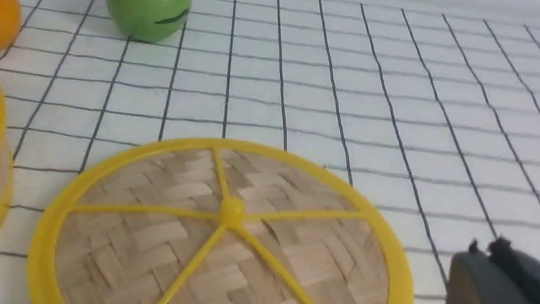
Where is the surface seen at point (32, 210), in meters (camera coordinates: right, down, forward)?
(-0.158, 0.039, 0.424)

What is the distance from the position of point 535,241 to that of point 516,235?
0.013m

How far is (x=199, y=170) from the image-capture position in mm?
434

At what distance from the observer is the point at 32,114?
1.677ft

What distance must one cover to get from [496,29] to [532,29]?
0.047m

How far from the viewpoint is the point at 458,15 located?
2.564ft

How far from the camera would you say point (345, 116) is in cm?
57.9

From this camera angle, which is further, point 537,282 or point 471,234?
point 471,234

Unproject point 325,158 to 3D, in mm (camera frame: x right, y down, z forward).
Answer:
(44, 5, 525)

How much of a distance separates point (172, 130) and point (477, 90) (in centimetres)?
30.8

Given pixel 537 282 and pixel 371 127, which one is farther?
pixel 371 127

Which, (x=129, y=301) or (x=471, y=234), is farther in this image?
(x=471, y=234)

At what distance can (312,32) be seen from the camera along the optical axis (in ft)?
2.294

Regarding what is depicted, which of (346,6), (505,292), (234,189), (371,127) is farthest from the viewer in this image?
(346,6)

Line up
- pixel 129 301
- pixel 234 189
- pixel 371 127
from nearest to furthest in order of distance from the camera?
pixel 129 301 < pixel 234 189 < pixel 371 127

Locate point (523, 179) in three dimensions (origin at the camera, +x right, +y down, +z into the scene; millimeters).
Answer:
(202, 21, 544)

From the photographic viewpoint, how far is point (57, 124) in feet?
1.661

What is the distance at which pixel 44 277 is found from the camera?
0.344 m

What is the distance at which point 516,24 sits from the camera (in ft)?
2.576

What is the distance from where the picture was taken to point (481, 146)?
0.573 metres

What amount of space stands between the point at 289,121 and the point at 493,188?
6.67 inches

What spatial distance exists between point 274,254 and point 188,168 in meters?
0.091

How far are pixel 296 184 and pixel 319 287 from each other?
0.093 meters
